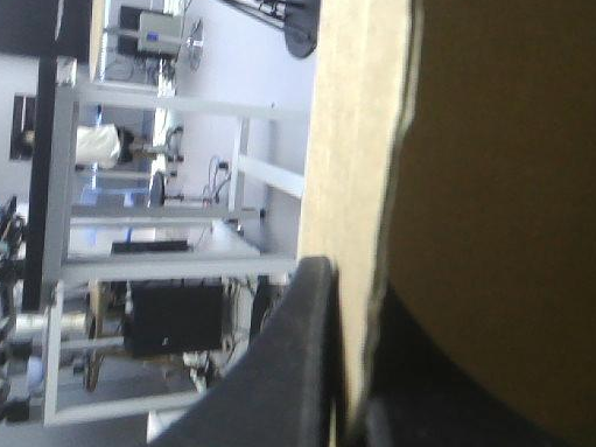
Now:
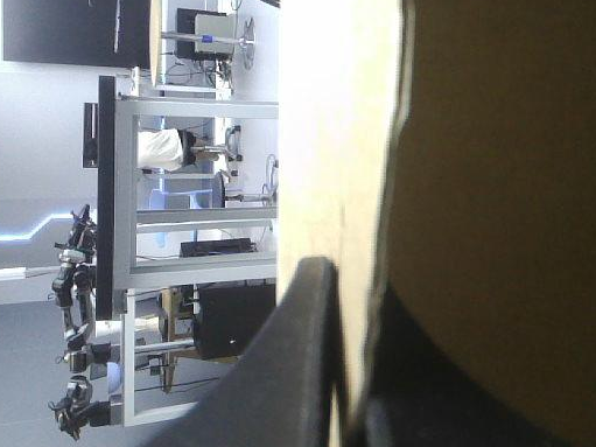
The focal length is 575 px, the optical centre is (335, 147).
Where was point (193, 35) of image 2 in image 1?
[136, 32]
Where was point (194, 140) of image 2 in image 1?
[131, 139]
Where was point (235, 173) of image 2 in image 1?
[174, 173]
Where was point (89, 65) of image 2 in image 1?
[25, 55]
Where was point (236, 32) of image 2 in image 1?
[183, 32]
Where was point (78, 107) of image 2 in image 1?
[9, 99]
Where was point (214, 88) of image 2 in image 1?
[156, 87]
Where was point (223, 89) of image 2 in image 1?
[166, 89]
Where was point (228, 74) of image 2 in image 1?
[171, 74]
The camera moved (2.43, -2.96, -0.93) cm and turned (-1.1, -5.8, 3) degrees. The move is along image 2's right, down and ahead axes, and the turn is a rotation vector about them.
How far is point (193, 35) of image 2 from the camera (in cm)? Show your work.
In image 1: (136, 32)
Lens distortion: small
Corrected for the turn = (136, 32) rotated by (1.1, 5.8, -3) degrees = (193, 33)
Parallax in y = 33 - 35 = -2 px, too small to triangulate
Depth by eye ~ 464.8 cm
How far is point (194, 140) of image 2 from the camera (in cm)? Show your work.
In image 1: (131, 139)
Lens distortion: small
Corrected for the turn = (131, 139) rotated by (1.1, 5.8, -3) degrees = (194, 137)
Parallax in y = 137 - 140 = -3 px, too small to triangulate
Depth by eye ~ 508.2 cm
